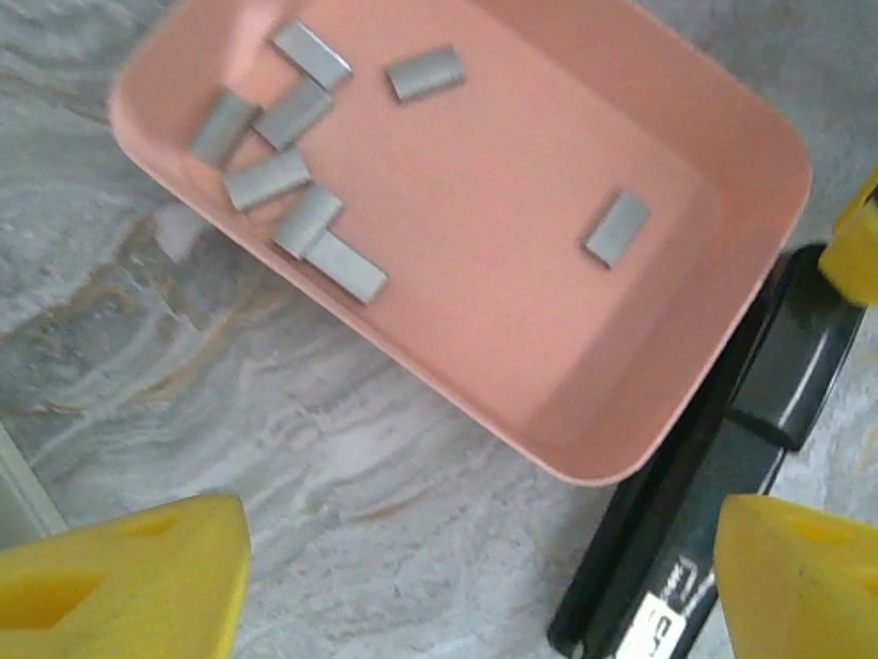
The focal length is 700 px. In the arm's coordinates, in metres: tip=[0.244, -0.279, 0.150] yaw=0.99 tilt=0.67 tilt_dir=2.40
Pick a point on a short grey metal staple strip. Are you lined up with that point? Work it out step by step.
Short grey metal staple strip: at (282, 173)
Where the gripper would land if it went straight down: (427, 473)
Offset right in the picture: about -0.050 m
Offset up in the picture: about 0.095 m
Picture right, in the arm's axes = (cos(yaw), sin(yaw)) = (cos(0.99), sin(0.99)) = (0.549, 0.836)
Picture up, in the arm's axes = (-sin(yaw), cos(yaw)) = (-0.836, 0.549)
Move = offset right * picture right + offset up * picture up = -0.050 * (0.549, 0.836) + 0.095 * (-0.836, 0.549) = (-0.107, 0.010) m
Goal = tip + move = (0.244, -0.279) + (-0.107, 0.010) = (0.137, -0.269) m
Distance to move = sqrt((-0.107)^2 + 0.010^2) = 0.107 m
Lined up (within 0.02 m)? 0.107 >= 0.02, so no
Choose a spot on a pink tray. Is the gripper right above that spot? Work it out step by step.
Pink tray: at (472, 187)
Where the gripper would land if it went straight down: (427, 473)
Offset right in the picture: about 0.014 m
Offset up in the picture: about 0.095 m
Picture right, in the arm's axes = (cos(yaw), sin(yaw)) = (cos(0.99), sin(0.99)) = (0.549, 0.836)
Picture up, in the arm's axes = (-sin(yaw), cos(yaw)) = (-0.836, 0.549)
Move = offset right * picture right + offset up * picture up = 0.014 * (0.549, 0.836) + 0.095 * (-0.836, 0.549) = (-0.072, 0.064) m
Goal = tip + move = (0.244, -0.279) + (-0.072, 0.064) = (0.172, -0.215) m
Distance to move = sqrt((-0.072)^2 + 0.064^2) = 0.096 m
Lined up (within 0.02 m)? 0.096 >= 0.02, so no
